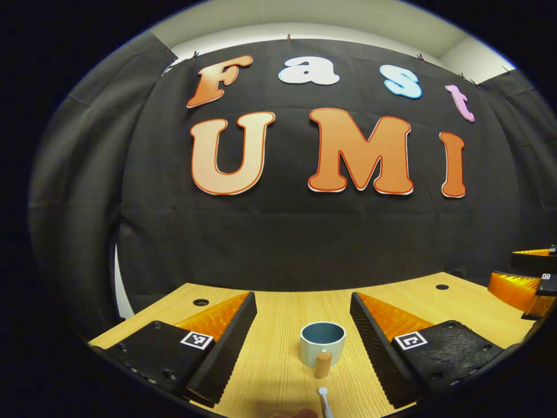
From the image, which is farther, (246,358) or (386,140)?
(386,140)

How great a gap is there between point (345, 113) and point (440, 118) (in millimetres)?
412

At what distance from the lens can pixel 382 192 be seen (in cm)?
53.1

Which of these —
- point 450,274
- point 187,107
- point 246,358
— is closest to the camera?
point 246,358

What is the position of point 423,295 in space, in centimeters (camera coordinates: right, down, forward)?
(40.8, 27.8, 37.4)

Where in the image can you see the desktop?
[275,371]

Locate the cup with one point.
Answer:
(322, 342)

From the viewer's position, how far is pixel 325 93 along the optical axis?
536 millimetres

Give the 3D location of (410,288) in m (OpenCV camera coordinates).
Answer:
(0.404, 0.281, 0.441)

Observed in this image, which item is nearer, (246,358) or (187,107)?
(246,358)

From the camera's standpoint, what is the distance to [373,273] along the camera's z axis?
56.7 cm

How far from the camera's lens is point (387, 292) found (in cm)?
45.4

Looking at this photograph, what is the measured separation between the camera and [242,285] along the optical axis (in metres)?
0.639

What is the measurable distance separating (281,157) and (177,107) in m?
0.558

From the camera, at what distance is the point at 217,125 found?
596mm

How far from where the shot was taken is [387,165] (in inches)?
20.64

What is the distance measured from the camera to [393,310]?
8.8 centimetres

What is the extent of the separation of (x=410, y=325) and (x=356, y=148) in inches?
22.63

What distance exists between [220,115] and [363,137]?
500mm
